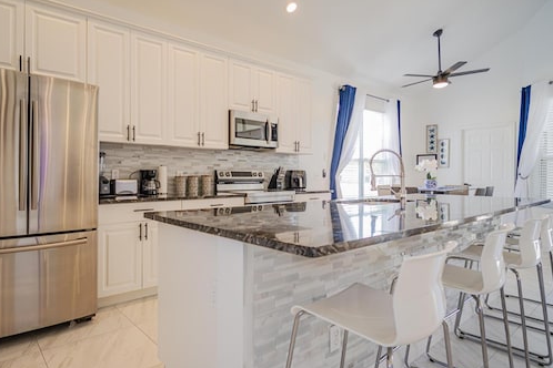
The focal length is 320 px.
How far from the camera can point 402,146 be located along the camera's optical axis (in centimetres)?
660

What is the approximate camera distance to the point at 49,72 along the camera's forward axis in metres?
2.48

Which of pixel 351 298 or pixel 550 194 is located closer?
pixel 351 298

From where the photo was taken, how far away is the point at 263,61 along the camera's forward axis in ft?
13.2

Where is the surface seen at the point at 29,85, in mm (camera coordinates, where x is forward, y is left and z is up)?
(2033, 1643, 652)

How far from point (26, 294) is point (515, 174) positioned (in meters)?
6.72

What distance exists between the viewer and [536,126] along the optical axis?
17.6ft

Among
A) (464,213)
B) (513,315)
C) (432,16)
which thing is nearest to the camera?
(464,213)

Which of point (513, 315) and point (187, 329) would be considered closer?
point (187, 329)

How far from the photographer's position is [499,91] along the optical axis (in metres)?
5.89

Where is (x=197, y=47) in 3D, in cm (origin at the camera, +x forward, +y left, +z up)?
(341, 85, 146)

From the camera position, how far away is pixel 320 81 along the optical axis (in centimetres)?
513

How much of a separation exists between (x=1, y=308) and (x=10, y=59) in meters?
1.79

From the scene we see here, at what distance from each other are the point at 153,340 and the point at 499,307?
2865mm

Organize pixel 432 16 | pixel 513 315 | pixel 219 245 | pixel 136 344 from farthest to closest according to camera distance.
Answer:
pixel 432 16
pixel 513 315
pixel 136 344
pixel 219 245

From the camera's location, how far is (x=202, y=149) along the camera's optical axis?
144 inches

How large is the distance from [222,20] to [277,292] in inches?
131

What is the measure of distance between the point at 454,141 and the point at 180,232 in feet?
21.0

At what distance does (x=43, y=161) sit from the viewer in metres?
2.08

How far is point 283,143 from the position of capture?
4.29 metres

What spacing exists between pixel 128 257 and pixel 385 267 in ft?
6.75

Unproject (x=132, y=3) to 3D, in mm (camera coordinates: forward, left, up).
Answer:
(3074, 1406, 1754)
